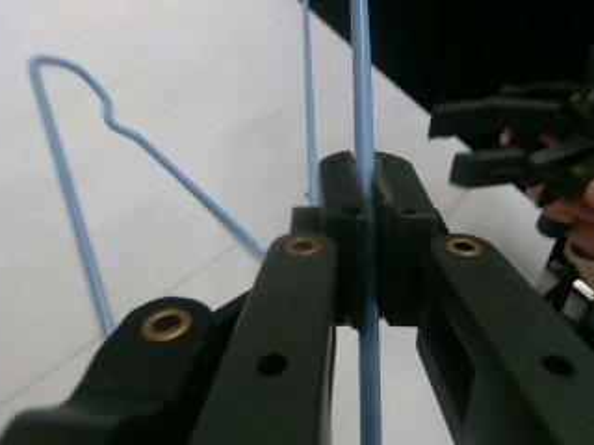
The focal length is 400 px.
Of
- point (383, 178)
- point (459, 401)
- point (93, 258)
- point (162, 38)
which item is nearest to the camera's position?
point (459, 401)

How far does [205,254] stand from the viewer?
258mm

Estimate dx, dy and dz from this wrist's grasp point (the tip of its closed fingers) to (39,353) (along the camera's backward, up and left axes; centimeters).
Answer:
(-9.1, -6.5, 13.3)

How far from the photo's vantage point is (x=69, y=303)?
0.215 metres

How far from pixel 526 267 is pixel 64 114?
0.398 m

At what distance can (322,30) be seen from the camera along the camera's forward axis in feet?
1.588

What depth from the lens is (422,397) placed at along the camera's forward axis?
252mm

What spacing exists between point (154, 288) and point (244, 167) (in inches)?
4.64

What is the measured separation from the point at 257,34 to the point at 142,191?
24.6 cm

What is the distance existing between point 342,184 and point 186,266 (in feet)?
0.564

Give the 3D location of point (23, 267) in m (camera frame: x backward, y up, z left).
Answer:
(-0.217, -0.023, 0.138)

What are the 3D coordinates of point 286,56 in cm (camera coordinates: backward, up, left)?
(-42.4, 17.4, 1.0)

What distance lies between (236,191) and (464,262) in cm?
23.8

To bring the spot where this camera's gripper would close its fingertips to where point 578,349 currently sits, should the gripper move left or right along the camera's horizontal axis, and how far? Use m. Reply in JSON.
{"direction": "right", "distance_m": 0.023}

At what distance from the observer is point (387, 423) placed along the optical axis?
234 millimetres

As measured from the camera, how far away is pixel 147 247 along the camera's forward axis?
247 mm

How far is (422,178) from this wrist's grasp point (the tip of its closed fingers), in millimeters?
301

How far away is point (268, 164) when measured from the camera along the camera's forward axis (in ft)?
1.060

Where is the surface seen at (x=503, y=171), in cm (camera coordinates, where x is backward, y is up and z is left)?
(-22.6, 3.0, -12.2)

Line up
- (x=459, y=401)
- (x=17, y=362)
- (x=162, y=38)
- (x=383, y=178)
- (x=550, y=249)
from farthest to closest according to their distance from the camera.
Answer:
(x=550, y=249) > (x=162, y=38) > (x=17, y=362) > (x=383, y=178) > (x=459, y=401)

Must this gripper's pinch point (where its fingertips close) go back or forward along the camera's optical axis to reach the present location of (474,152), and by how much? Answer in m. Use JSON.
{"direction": "forward", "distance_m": 0.118}

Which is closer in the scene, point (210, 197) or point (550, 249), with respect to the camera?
point (210, 197)

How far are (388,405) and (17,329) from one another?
20.0 centimetres

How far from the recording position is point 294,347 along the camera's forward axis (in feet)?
0.179

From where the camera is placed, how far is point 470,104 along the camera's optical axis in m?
0.268

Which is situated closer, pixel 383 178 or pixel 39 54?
pixel 383 178

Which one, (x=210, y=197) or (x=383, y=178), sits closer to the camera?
(x=383, y=178)
